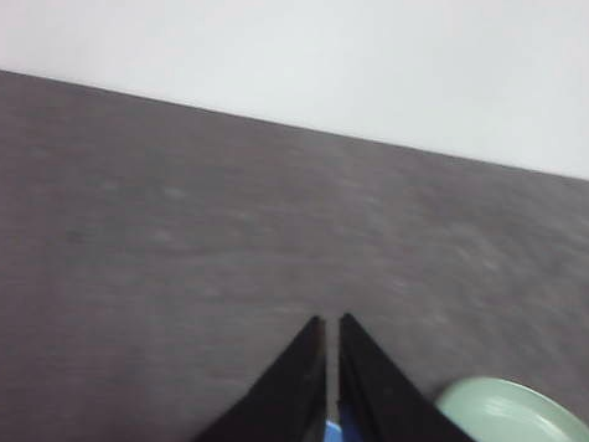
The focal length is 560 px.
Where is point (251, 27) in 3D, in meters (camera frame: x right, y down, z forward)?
(-0.055, -0.247, 0.717)

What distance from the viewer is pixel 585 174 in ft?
3.467

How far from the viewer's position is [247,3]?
0.695 metres

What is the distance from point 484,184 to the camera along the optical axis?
0.913m

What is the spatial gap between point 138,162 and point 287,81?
25.2 centimetres

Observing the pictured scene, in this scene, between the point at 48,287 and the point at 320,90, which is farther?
the point at 320,90

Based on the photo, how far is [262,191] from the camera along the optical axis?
67.5 centimetres

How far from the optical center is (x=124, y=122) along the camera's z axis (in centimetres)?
68.7

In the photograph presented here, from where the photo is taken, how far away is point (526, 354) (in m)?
0.615

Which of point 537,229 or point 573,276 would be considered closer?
point 573,276

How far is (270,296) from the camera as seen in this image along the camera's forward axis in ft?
1.796

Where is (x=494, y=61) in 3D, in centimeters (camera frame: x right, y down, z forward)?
(30.7, -24.6, 84.1)

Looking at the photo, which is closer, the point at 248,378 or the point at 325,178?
the point at 248,378

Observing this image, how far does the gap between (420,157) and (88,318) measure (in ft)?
1.998

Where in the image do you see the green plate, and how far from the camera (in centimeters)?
[527, 438], 50.8 centimeters

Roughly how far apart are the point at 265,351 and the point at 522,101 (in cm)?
65.6

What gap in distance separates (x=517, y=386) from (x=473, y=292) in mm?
152

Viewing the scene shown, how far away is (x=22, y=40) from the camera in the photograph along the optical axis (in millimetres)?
664
